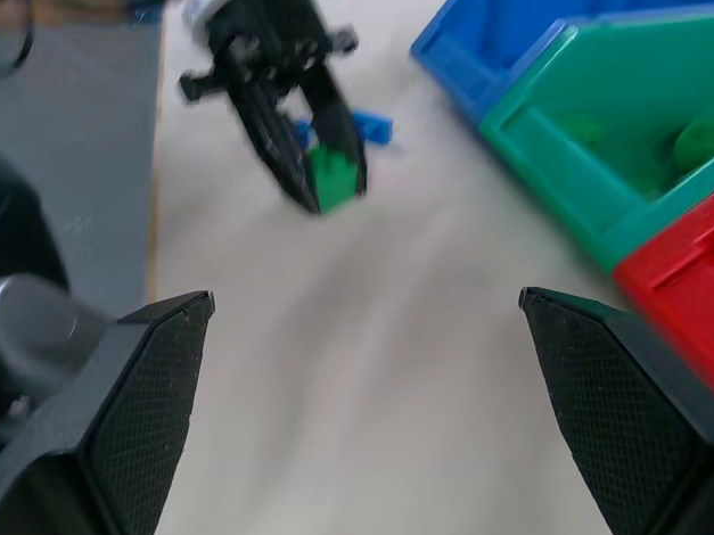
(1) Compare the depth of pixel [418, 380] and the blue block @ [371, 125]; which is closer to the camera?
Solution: pixel [418, 380]
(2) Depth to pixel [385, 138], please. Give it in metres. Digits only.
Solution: 0.285
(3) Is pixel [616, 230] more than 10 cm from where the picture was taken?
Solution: Yes.
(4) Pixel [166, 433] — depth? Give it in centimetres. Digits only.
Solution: 7.5
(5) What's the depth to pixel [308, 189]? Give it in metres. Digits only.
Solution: 0.223
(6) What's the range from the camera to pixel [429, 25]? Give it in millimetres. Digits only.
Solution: 321
